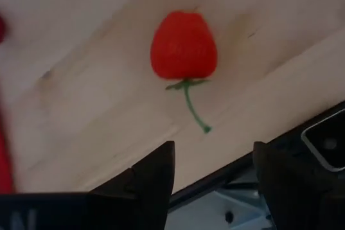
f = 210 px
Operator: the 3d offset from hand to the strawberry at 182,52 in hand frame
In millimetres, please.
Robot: left: 17; up: 49; forward: 20
